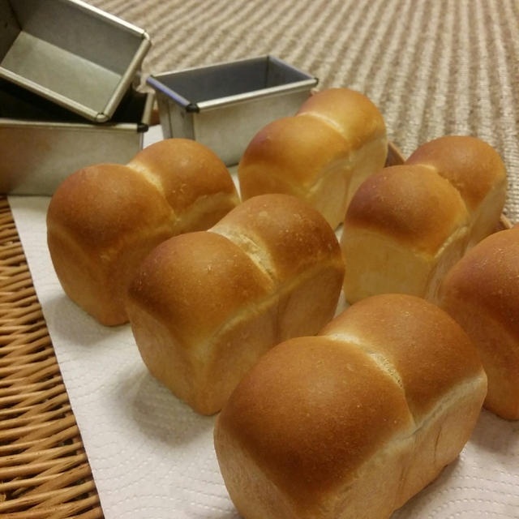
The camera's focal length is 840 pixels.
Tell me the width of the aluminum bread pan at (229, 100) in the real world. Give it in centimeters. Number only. 6.9
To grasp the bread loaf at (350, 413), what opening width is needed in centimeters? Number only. 7.7
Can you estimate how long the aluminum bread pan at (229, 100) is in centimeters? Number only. 11.0
